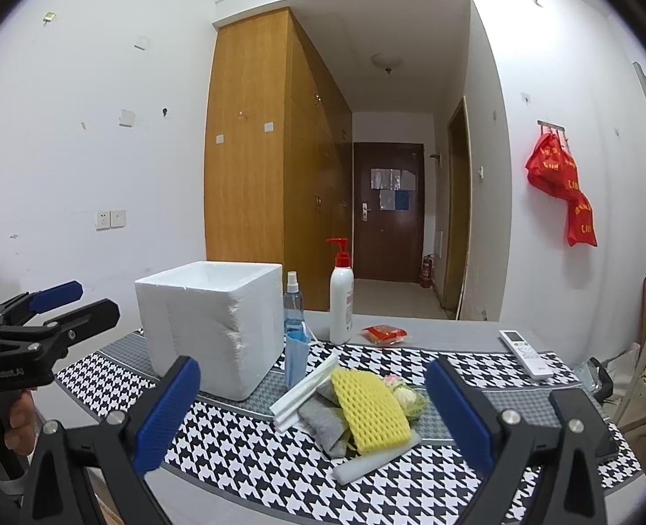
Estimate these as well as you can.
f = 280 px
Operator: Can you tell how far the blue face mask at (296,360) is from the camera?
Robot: I'd say 33.4 cm.
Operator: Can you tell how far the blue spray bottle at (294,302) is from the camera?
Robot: I'd say 55.2 cm.
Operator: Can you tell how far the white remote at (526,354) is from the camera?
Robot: I'd say 38.1 cm.
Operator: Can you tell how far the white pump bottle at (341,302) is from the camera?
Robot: I'd say 49.2 cm.
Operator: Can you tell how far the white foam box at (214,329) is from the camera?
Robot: I'd say 30.8 cm.
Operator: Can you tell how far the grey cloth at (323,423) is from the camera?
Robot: I'd say 26.5 cm.
